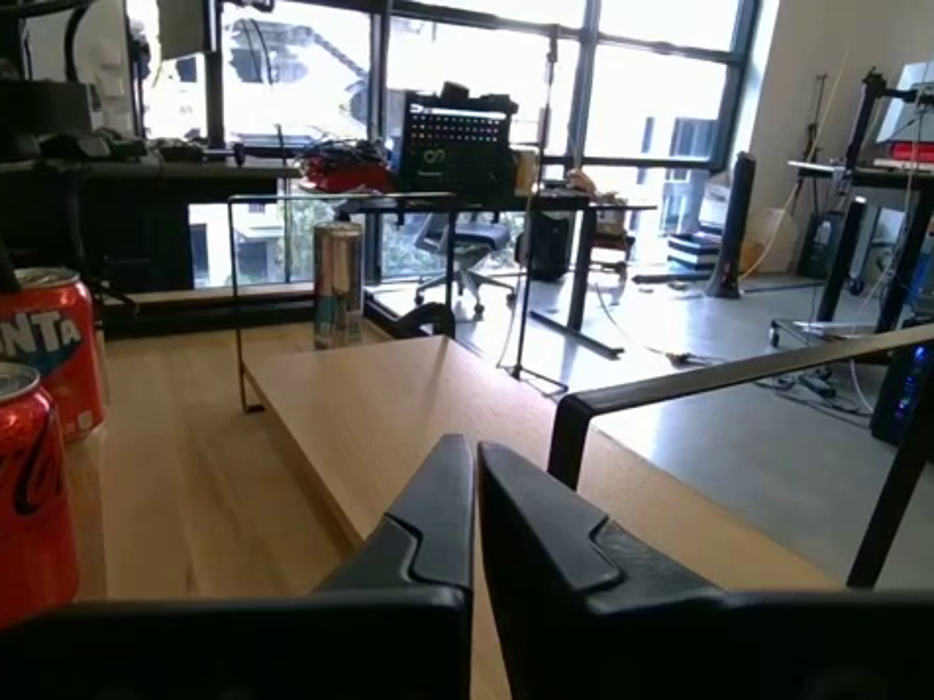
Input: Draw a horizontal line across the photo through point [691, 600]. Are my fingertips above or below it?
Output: In the photo, the fingertips are above point [691, 600].
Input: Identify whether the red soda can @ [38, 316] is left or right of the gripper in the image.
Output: Left for the red soda can @ [38, 316].
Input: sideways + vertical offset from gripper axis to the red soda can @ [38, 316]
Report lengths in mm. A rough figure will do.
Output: You'd move 275 millimetres left and 70 millimetres down.
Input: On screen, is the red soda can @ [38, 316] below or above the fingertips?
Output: The red soda can @ [38, 316] appears above the fingertips in the photo.
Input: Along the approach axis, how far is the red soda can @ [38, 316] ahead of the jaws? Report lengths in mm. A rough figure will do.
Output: 314 millimetres or so.
